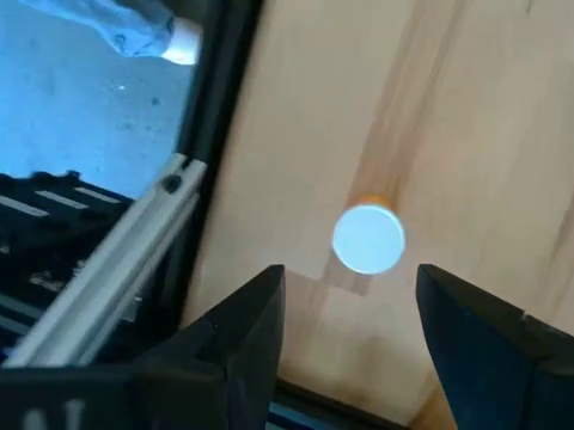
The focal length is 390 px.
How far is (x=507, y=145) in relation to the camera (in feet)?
0.59

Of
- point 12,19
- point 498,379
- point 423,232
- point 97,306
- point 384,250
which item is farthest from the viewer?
point 12,19

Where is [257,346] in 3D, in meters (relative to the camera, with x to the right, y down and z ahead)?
(-0.005, 0.025, 0.072)

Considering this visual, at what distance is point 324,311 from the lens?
220 millimetres

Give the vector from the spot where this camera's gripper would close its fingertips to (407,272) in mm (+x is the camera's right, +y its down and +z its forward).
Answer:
(44, 14, 96)

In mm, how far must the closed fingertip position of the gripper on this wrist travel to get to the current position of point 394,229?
37

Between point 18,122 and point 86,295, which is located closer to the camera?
point 86,295

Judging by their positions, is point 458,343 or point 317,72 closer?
point 458,343

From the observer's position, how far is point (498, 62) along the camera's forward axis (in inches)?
6.88

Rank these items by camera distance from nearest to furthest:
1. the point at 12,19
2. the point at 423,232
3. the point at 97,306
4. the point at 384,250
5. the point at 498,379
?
the point at 498,379 → the point at 384,250 → the point at 97,306 → the point at 423,232 → the point at 12,19

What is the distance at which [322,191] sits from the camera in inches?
8.24

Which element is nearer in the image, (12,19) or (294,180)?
(294,180)

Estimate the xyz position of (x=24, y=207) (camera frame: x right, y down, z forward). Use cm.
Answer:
(-19.0, -0.6, 29.7)

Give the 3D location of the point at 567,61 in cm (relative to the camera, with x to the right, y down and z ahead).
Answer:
(13.2, -7.3, 16.6)

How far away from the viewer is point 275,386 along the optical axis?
0.23 metres

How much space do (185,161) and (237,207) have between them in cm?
3.7

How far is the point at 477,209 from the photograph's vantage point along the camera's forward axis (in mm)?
188

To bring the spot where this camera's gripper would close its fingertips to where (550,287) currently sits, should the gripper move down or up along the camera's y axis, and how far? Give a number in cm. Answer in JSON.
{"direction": "down", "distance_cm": 2.0}

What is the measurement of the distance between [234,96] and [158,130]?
0.85 meters

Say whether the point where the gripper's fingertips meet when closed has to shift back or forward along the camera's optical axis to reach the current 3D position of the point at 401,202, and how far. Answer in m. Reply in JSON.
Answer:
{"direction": "forward", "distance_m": 0.091}

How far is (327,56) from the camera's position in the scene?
0.20 meters

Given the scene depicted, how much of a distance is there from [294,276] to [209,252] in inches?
2.10

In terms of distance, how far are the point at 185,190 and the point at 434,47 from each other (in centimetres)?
14.5

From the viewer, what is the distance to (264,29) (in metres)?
0.20

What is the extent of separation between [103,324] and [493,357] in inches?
6.43

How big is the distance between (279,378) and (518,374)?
19.3 centimetres

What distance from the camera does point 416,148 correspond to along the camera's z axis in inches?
7.55
